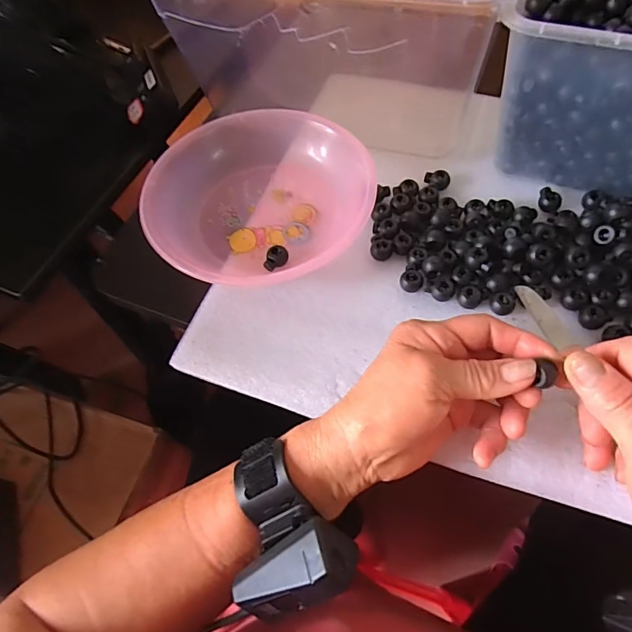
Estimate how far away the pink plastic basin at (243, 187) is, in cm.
39.4
